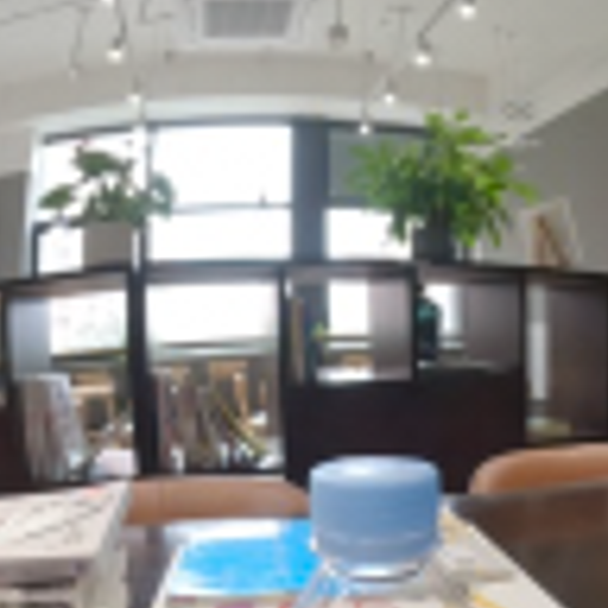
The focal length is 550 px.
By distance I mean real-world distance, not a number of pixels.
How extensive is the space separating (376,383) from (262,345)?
14.170 ft

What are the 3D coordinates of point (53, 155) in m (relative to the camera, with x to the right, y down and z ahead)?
(-2.938, -1.913, 5.897)

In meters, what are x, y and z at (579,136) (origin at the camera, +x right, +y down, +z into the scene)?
(2.335, -1.641, 4.369)

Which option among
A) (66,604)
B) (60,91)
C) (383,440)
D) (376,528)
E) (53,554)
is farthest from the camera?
(60,91)

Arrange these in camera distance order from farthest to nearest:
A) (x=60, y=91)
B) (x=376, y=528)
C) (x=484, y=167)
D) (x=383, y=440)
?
1. (x=60, y=91)
2. (x=484, y=167)
3. (x=383, y=440)
4. (x=376, y=528)

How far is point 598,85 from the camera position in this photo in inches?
161.02

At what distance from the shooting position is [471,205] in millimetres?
1652

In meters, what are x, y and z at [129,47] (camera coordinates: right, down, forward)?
(-1.862, -2.808, 5.157)

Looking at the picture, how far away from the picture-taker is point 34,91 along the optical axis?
5351 millimetres

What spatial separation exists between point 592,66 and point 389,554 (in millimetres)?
5276

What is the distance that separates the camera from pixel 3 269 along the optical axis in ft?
18.42

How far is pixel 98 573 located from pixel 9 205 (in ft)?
21.05

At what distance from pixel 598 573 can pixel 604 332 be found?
1494mm

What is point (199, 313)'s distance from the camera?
18.672 ft

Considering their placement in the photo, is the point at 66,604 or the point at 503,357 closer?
the point at 66,604

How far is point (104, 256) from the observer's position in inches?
60.98

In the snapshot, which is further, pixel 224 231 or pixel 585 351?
pixel 224 231

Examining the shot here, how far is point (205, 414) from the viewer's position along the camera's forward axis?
1449 millimetres

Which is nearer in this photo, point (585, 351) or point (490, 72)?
point (585, 351)

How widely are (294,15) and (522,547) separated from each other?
359.5cm

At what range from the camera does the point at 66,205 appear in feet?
5.40

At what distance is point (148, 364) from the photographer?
4.455ft

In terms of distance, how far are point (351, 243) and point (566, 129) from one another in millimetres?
2645
